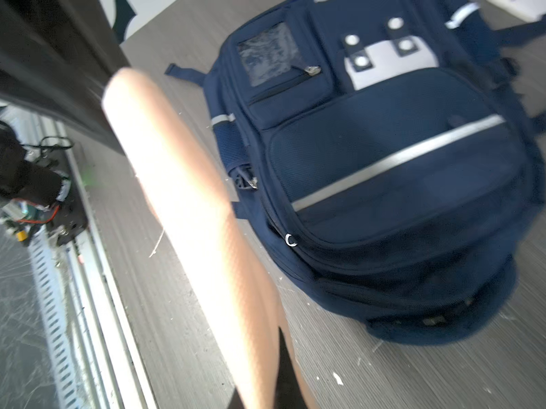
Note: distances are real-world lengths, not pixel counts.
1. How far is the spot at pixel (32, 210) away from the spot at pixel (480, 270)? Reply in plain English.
Taking depth into account, the spot at pixel (32, 210) and the spot at pixel (480, 270) are 0.628 meters apart.
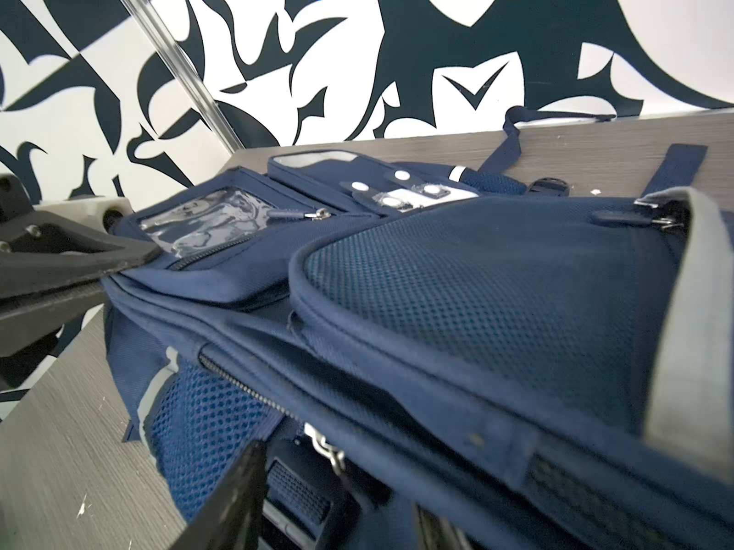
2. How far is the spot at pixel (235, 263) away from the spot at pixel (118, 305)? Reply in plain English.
Taking depth into account, the spot at pixel (235, 263) and the spot at pixel (118, 305) are 0.062 meters apart.
